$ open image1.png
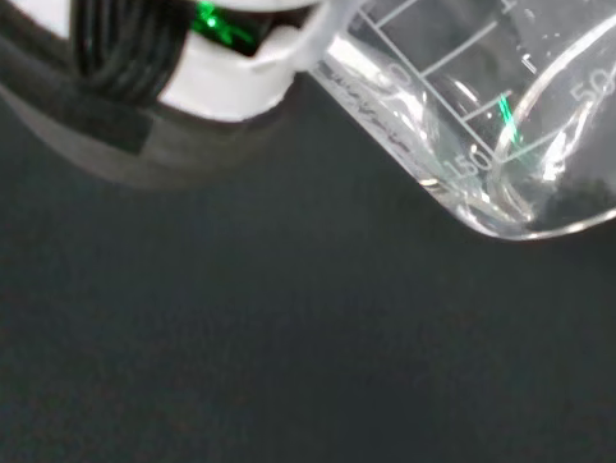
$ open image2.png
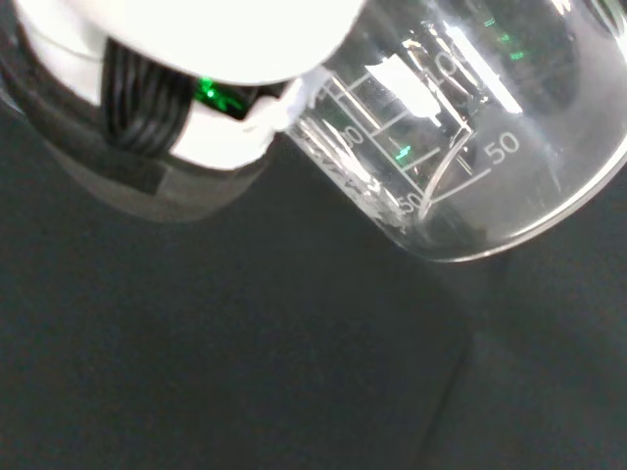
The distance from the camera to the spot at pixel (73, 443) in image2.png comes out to 22 cm.
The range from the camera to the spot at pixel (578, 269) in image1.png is 24 cm.
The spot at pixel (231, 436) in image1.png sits 21 cm from the camera.
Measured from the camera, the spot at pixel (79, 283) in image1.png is 22 cm away.
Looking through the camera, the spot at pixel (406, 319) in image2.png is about 30 cm away.
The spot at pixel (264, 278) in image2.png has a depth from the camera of 26 cm.
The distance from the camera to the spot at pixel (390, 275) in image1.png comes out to 23 cm.
